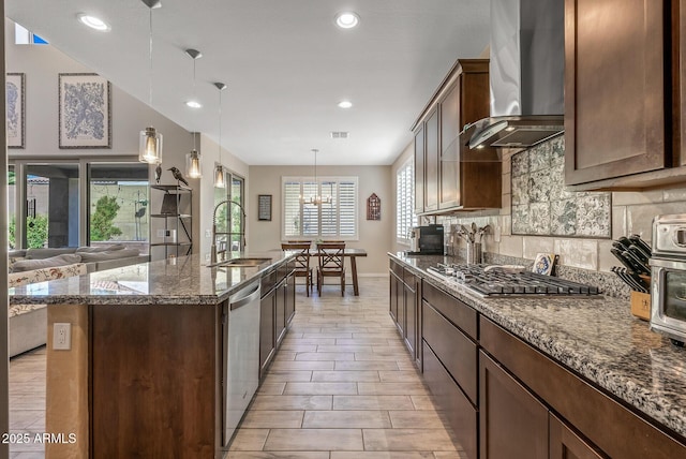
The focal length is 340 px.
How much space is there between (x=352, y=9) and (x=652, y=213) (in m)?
2.11

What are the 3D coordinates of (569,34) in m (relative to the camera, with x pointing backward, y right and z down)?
(-1.26, 0.84, -0.72)

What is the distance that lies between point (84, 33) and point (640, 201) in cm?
377

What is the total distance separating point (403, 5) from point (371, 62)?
789mm

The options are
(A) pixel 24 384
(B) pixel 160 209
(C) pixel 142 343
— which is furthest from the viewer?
(B) pixel 160 209

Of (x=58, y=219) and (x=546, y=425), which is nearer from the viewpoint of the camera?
(x=546, y=425)

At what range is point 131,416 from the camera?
1.55 metres

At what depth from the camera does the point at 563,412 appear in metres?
0.87

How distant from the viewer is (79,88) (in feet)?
19.2

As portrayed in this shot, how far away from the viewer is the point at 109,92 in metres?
5.82

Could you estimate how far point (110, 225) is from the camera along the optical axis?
5969mm

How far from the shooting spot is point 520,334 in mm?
1058

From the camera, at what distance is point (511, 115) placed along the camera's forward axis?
1728 mm

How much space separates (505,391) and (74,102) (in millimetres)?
7514

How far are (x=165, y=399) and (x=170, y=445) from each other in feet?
0.69

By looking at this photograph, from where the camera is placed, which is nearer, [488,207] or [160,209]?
[488,207]

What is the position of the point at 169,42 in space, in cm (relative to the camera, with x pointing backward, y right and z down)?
(-277, -142, -153)

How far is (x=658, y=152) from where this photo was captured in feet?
2.93

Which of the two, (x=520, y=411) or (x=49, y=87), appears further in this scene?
(x=49, y=87)

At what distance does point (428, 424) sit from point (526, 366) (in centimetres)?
127

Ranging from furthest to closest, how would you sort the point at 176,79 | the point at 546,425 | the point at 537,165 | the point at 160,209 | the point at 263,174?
1. the point at 263,174
2. the point at 160,209
3. the point at 176,79
4. the point at 537,165
5. the point at 546,425

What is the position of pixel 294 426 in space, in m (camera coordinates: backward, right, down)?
(-2.03, -0.29, 1.18)

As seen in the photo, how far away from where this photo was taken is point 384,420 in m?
2.09
